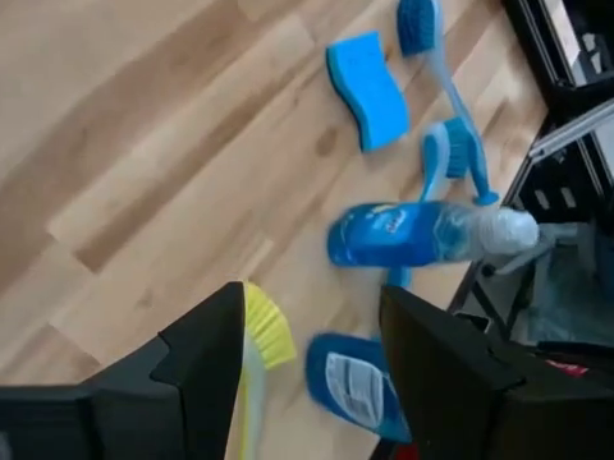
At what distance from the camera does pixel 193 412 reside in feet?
0.195

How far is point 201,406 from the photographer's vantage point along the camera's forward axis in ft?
0.208

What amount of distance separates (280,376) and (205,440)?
30.0cm

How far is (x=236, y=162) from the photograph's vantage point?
1.093ft

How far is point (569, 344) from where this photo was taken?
2148 millimetres

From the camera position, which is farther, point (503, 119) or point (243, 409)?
point (503, 119)

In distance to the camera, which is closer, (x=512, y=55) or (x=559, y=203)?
(x=512, y=55)

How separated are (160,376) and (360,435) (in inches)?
15.81

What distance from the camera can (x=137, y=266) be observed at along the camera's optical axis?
0.283 metres

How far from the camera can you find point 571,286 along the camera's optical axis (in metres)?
2.104

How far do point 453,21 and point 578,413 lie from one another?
1.890 ft

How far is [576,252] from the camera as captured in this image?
2.071 m

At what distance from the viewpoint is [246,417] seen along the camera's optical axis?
0.328 m

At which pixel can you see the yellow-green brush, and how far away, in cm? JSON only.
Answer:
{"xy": [264, 335], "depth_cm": 31.0}

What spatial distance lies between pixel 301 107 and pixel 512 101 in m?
0.389

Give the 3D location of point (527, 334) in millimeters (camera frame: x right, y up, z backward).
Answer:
(1193, -567, -2306)

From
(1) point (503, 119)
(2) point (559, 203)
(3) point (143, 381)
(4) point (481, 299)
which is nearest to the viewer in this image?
(3) point (143, 381)

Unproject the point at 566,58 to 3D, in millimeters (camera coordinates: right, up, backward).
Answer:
(408, 272, -678)
